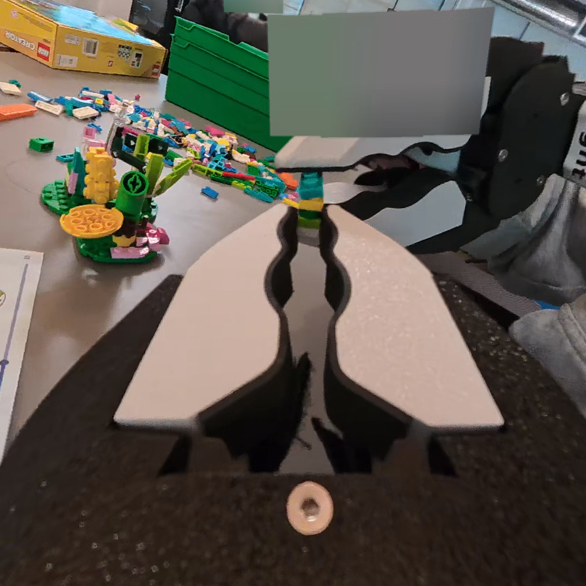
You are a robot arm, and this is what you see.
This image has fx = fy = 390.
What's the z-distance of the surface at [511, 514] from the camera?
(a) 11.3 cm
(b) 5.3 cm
(b)
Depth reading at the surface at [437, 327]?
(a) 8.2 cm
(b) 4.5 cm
(a)
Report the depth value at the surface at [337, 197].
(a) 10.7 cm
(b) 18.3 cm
(b)
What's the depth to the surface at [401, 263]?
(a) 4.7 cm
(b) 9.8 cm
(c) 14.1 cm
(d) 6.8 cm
(b)
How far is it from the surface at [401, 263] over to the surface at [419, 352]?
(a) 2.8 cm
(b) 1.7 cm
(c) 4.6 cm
(a)
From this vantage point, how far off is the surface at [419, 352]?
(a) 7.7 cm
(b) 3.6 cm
(a)
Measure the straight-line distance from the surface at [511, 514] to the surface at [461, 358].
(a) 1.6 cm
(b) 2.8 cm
(b)
